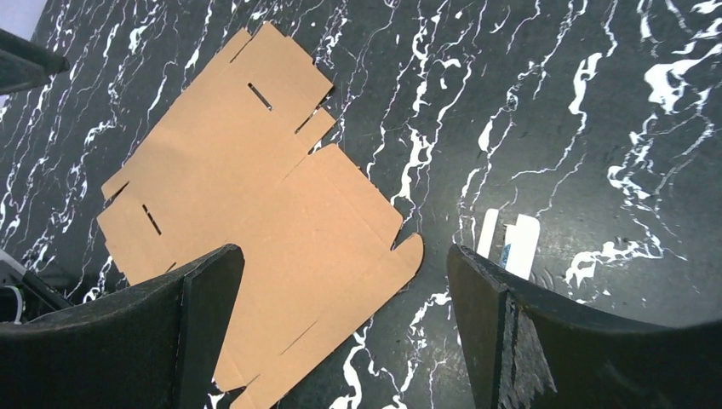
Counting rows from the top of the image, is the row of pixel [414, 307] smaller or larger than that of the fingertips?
Larger
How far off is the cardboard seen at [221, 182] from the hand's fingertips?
Approximately 29.8 centimeters
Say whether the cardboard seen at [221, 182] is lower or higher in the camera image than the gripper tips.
Higher
